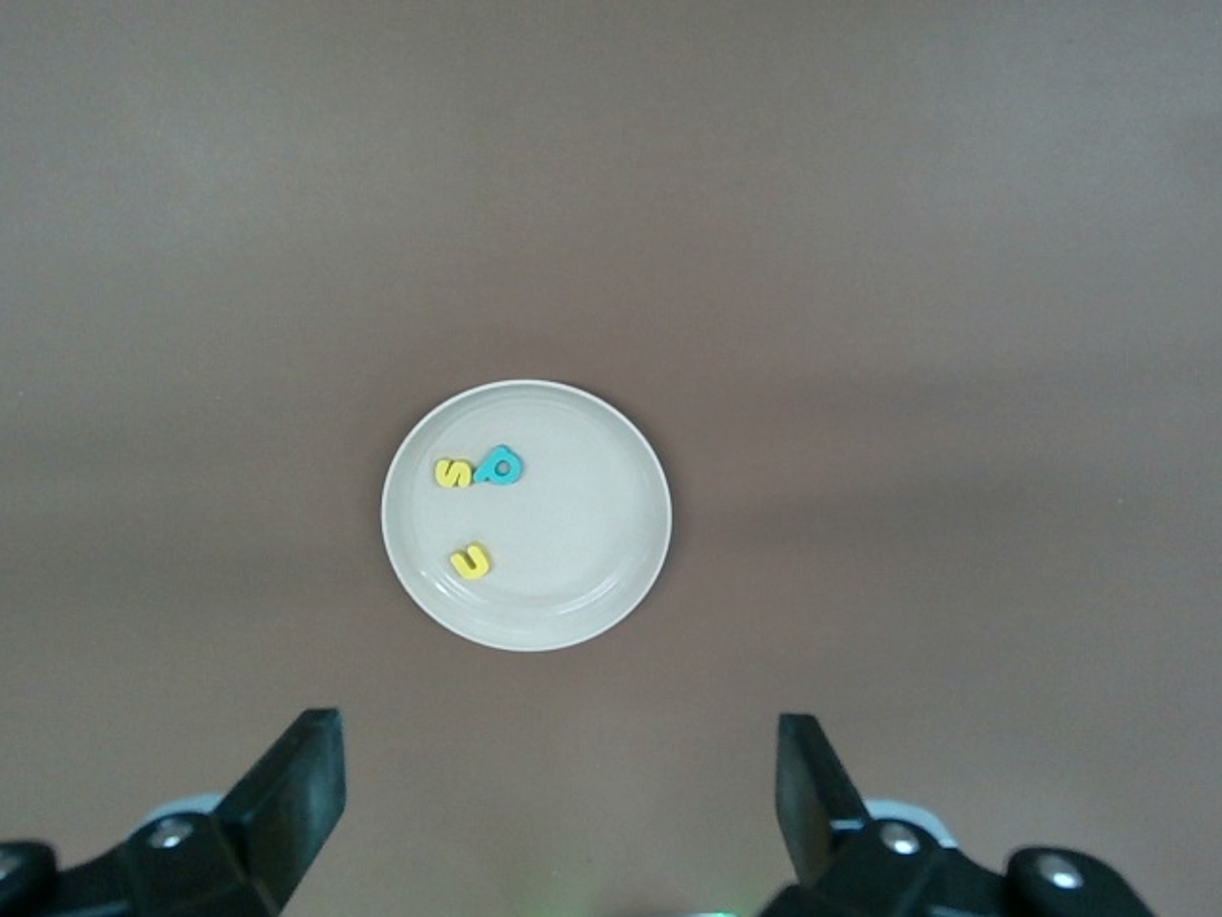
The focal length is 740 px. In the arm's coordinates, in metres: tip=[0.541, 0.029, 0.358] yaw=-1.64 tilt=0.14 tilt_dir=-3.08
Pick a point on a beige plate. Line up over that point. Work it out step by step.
Beige plate: at (583, 516)
Going straight down, the gripper lands at: (584, 419)
Gap right in the image ≈ -0.002 m
Gap up in the image ≈ -0.071 m
Image right, in the arm's axes = (cos(yaw), sin(yaw)) = (cos(-1.64), sin(-1.64)) = (-0.069, -0.998)
Image up, in the arm's axes = (-sin(yaw), cos(yaw)) = (0.998, -0.069)
Move = gap right × image right + gap up × image up = -0.002 × (-0.069, -0.998) + (-0.071) × (0.998, -0.069) = (-0.071, 0.007) m
Target = tip + move = (0.541, 0.029) + (-0.071, 0.007) = (0.470, 0.036) m
Distance to move = √((-0.071)² + 0.007²) = 0.071 m
Lined up already (within 0.02 m)? 0.071 ≥ 0.02, so no
